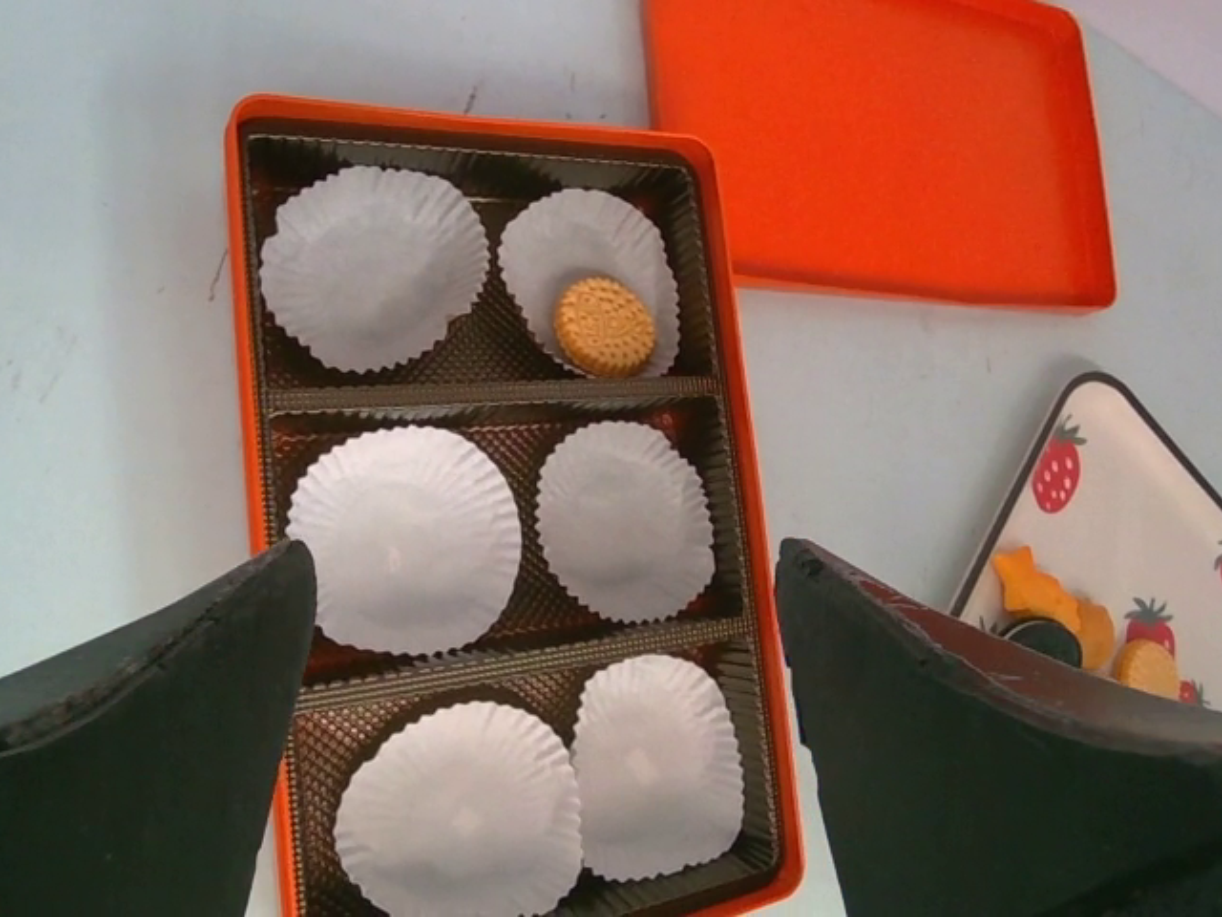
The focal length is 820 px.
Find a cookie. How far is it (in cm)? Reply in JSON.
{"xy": [600, 316], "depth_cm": 36.7}
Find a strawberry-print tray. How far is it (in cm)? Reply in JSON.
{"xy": [1117, 514], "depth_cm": 50.4}
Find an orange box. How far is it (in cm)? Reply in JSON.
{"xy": [270, 113], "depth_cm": 29.3}
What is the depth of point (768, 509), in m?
0.412
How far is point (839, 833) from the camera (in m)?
0.118
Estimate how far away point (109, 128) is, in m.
0.317
